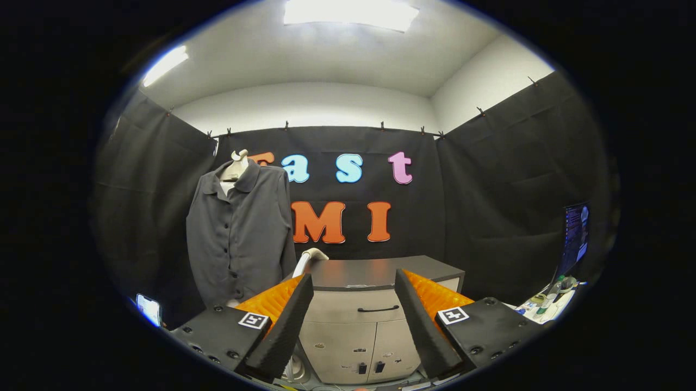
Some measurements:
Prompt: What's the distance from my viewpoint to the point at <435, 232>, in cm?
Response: Looks like 131.3 cm.

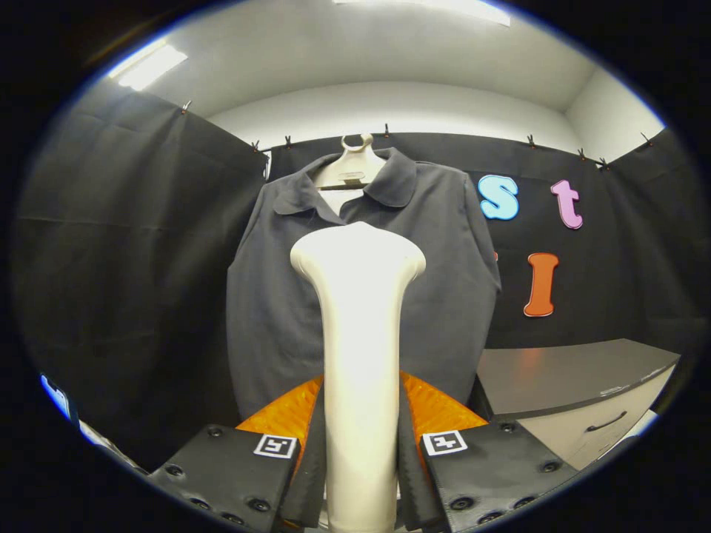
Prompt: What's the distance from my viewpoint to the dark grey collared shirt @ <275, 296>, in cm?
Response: Looks like 38.7 cm.

